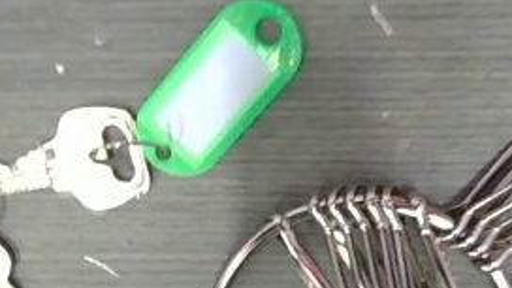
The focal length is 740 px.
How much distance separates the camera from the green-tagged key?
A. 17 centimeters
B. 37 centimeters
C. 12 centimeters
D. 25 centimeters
A
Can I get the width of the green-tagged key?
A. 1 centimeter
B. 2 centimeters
B
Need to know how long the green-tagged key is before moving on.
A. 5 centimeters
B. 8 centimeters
A
